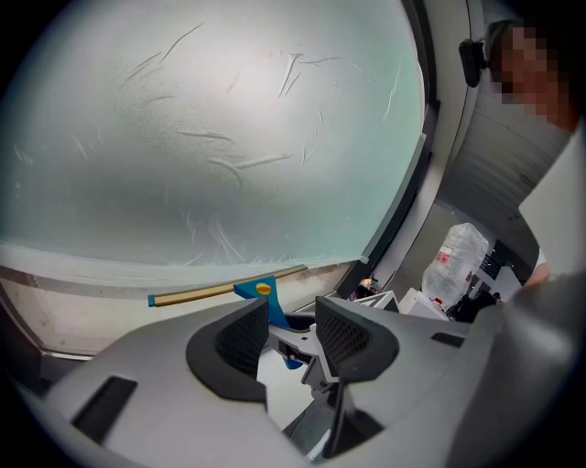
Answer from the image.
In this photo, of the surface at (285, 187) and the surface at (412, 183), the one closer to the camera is the surface at (285, 187).
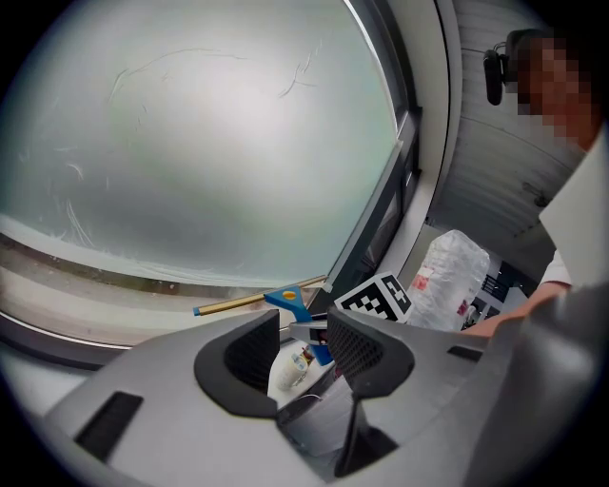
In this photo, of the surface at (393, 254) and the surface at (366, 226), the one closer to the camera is the surface at (366, 226).
